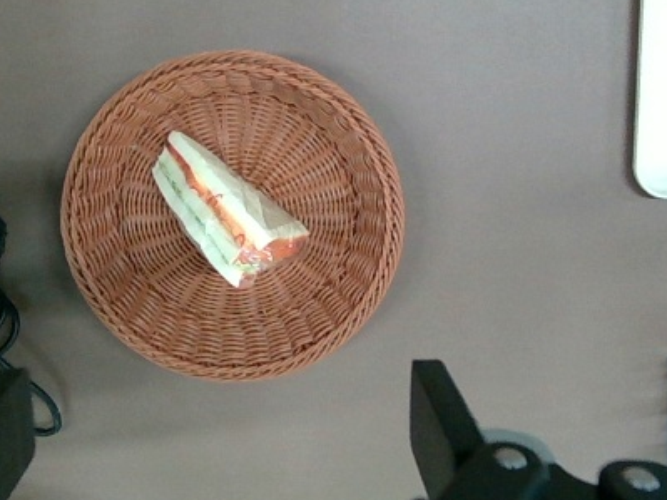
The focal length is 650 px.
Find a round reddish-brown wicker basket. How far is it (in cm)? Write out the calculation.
Pixel: (274, 117)
Opposite edges: (61, 215), (403, 215)
Size in the image = 403 - 61 = 342 px
Actual size ~ 29.1 cm
Depth = focal length * actual size / size in the image = 650 * 29.1 / 342 = 55.3 cm
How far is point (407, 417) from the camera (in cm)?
65.6
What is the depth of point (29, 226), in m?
0.603
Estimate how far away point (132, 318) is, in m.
0.579
